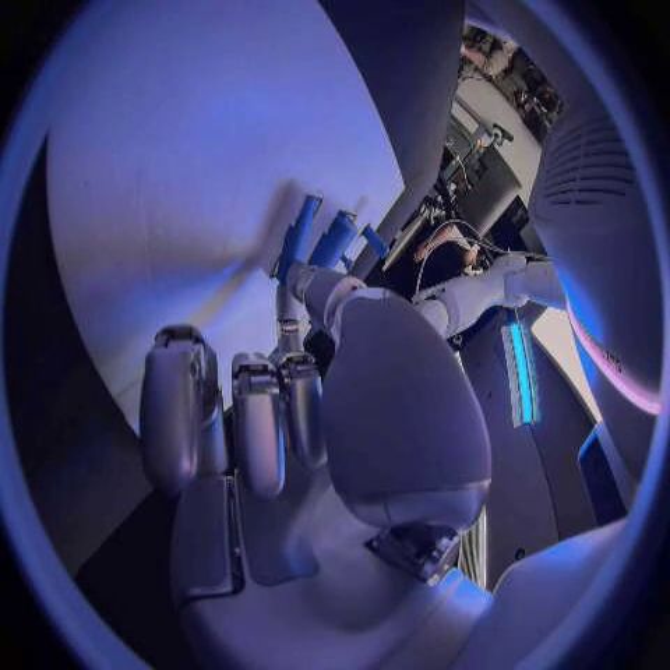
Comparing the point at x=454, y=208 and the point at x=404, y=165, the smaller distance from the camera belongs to the point at x=404, y=165.
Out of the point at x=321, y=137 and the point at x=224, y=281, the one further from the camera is the point at x=224, y=281.
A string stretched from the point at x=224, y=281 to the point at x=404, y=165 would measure 258 mm.
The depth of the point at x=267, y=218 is 103 mm.
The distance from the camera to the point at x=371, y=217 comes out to 253 mm.
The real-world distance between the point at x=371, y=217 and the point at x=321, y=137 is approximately 186 mm.
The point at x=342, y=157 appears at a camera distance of 112 mm.
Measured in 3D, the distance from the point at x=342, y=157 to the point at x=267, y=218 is 66 mm.
